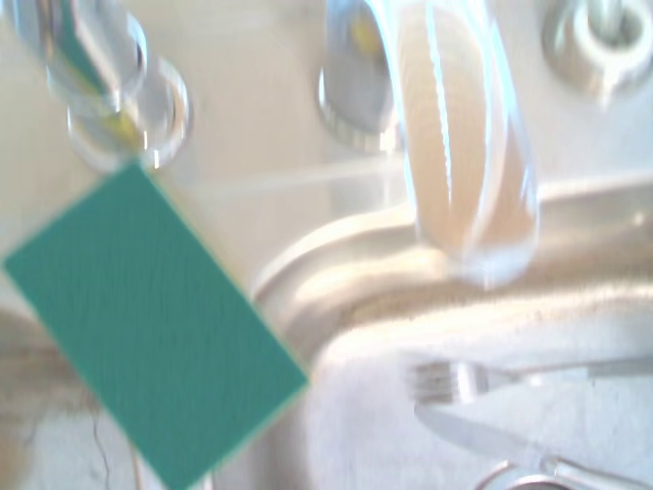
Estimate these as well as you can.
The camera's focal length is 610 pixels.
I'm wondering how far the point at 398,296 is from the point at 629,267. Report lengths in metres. 0.162 metres
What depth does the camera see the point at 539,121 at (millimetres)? 305 millimetres
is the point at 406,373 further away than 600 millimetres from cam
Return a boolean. false
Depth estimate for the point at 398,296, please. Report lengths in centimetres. 41.5 centimetres
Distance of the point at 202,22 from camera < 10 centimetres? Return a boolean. false
